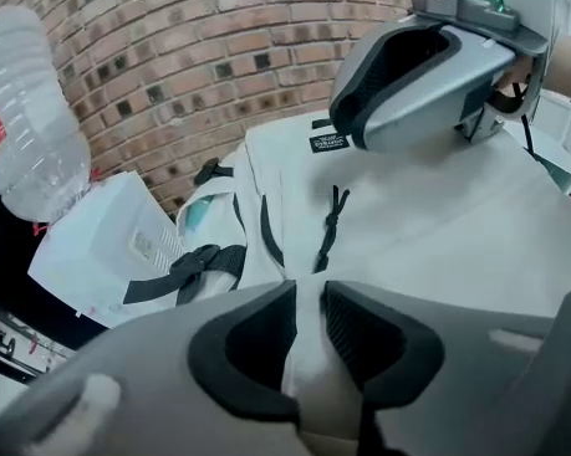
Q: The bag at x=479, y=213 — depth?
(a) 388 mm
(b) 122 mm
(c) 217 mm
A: (b) 122 mm
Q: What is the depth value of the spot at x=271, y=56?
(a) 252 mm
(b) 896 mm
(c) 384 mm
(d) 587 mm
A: (c) 384 mm
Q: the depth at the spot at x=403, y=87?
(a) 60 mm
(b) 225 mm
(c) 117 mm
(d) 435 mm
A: (a) 60 mm
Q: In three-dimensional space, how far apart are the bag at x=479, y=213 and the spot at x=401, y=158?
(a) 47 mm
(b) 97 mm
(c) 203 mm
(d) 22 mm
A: (b) 97 mm
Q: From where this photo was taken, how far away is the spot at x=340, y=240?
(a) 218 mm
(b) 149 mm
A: (b) 149 mm
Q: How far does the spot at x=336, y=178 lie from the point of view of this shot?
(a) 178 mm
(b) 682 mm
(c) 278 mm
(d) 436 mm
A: (a) 178 mm
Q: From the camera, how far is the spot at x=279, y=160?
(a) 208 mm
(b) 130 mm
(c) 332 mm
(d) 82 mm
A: (a) 208 mm
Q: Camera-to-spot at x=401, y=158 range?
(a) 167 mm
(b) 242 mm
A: (a) 167 mm
